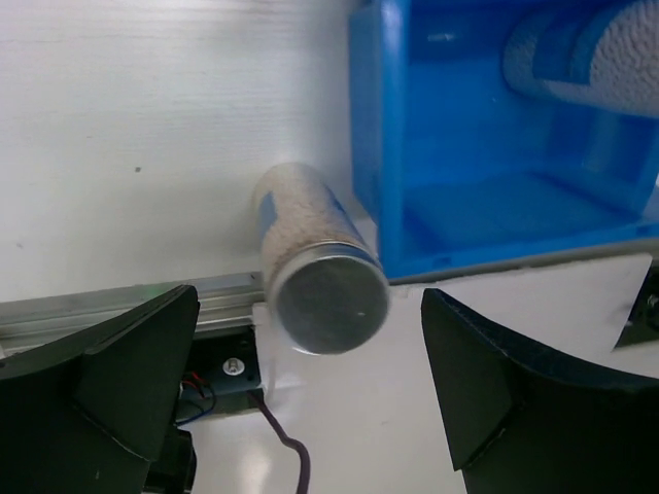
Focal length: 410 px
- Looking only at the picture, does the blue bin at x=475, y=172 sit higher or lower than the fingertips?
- Higher
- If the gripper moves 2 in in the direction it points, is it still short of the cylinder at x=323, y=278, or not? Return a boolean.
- False
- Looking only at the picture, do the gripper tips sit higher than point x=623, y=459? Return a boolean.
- True
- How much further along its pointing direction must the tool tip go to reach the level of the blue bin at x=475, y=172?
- 18.0 cm
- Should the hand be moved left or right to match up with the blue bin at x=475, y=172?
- Right
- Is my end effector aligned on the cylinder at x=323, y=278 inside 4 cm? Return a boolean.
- True
